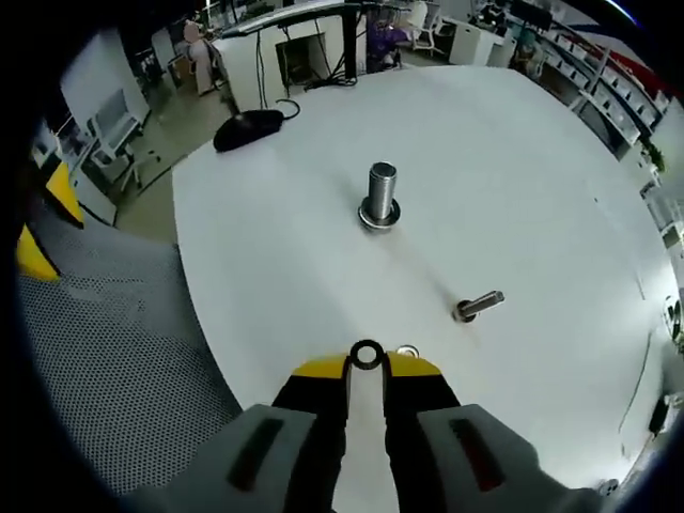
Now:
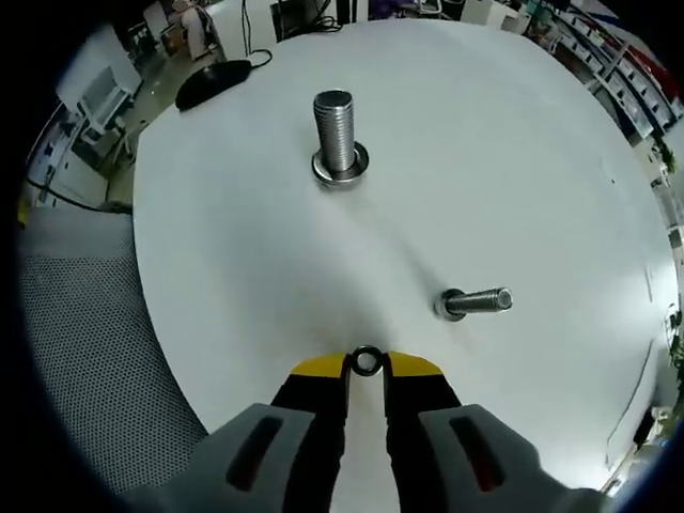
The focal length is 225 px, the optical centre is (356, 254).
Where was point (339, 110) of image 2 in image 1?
[388, 179]
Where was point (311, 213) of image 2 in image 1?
[358, 250]
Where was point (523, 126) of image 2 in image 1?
[511, 165]
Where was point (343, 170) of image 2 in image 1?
[382, 218]
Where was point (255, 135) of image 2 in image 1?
[300, 184]
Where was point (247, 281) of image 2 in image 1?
[309, 303]
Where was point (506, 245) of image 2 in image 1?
[501, 265]
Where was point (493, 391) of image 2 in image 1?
[503, 376]
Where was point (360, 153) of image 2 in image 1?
[394, 206]
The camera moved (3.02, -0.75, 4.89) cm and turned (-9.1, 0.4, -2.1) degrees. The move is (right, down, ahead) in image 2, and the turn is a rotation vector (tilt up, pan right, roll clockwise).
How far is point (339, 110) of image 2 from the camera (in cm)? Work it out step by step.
In image 1: (388, 179)
Lens distortion: too large to triangulate
Depth ≈ 8.6 cm
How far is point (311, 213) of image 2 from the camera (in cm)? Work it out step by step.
In image 1: (358, 250)
Lens distortion: small
Without the rotation = (358, 250) rotated by (9.1, -0.4, 2.1) degrees = (357, 214)
Shift in x = 357 − 311 = 46 px
Pixels from centre = 357 − 356 = 1 px
Depth = (focal length × move right − pixels from centre × move ahead) ÷ shift = (225 × 3.02 − 1 × 4.89) ÷ 46 = (679.5 − 4.89) ÷ 46 = 674.61 ÷ 46 = 14.7 cm
